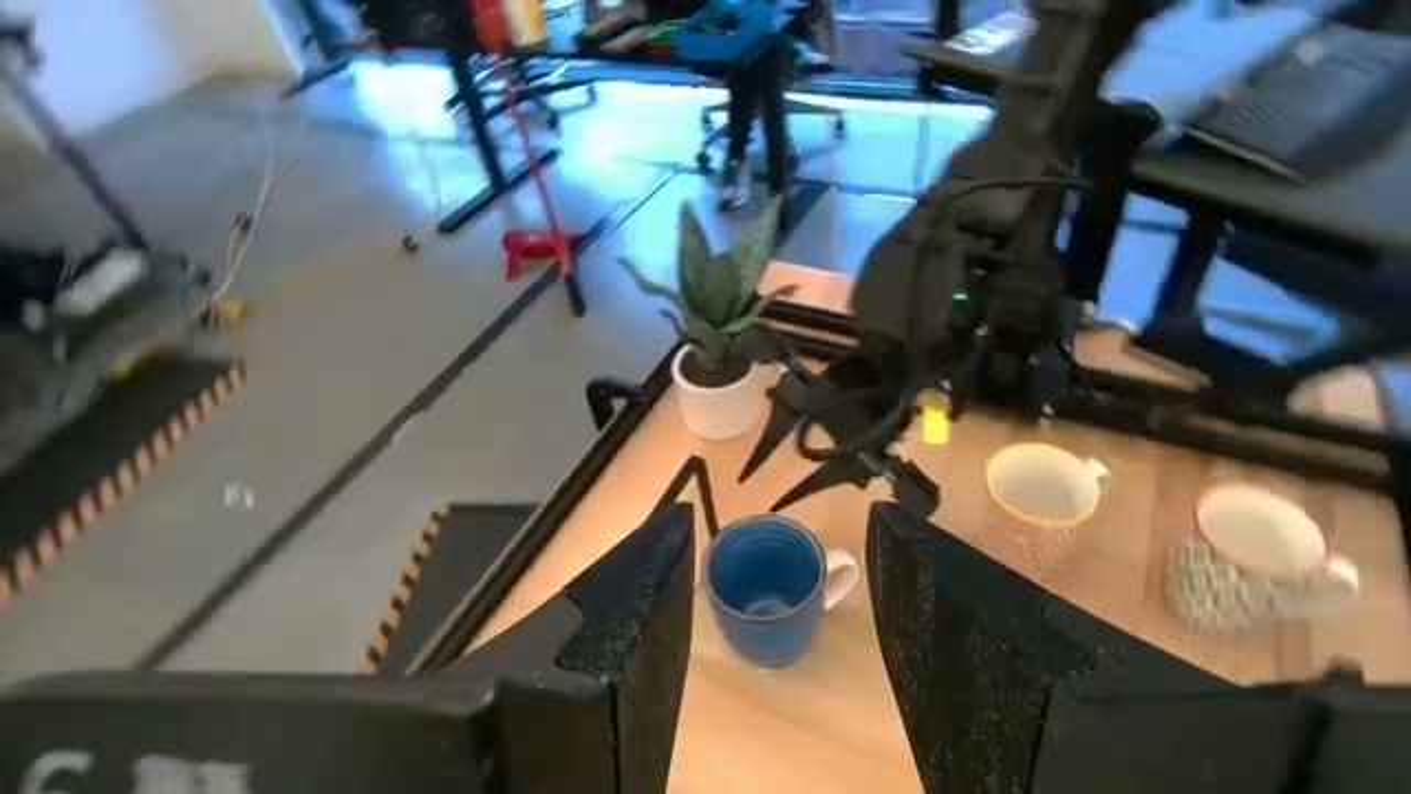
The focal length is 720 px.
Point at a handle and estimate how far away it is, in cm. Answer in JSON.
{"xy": [1099, 473], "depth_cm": 58.9}
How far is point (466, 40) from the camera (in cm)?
224.6
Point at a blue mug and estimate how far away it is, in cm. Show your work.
Pixel: (777, 581)
Endpoints: (713, 540), (819, 623)
Span in pixels = √((819 − 713)² + (623 − 540)²) = 135 px
Physical span ≈ 9.5 cm
Depth = focal length × physical span ÷ span in pixels = 720 × 9.5 ÷ 135 = 50.7 cm
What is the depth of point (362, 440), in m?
2.114
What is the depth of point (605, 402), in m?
0.845
